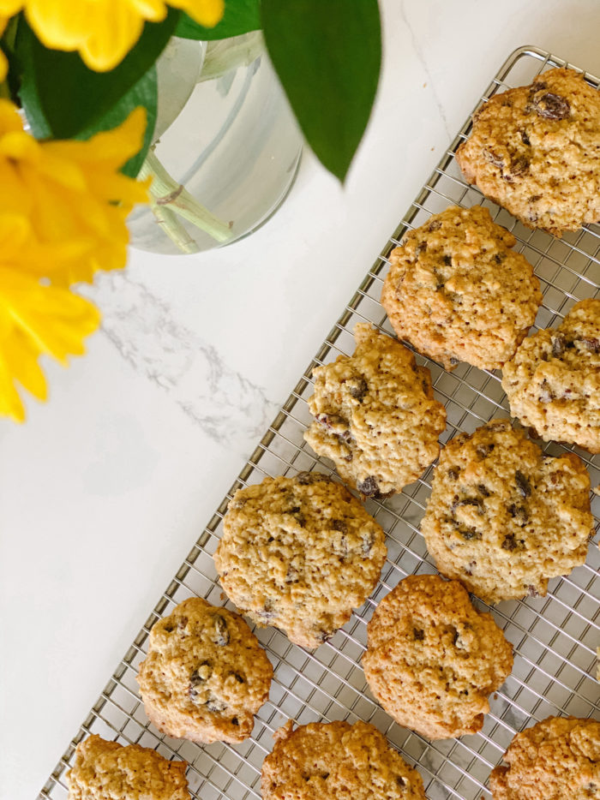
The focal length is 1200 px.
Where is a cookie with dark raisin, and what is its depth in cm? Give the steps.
Position in the image: (507, 514)
Opposite edges: (465, 433), (544, 593)
Apparent span = sqrt((544 - 465)^2 + (593 - 433)^2) = 178 px
Actual span: about 8.2 cm
Depth = focal length * actual span / apparent span = 1200 * 8.2 / 178 = 55.3 cm
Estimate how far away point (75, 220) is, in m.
0.29
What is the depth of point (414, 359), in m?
0.58
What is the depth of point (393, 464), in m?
0.57
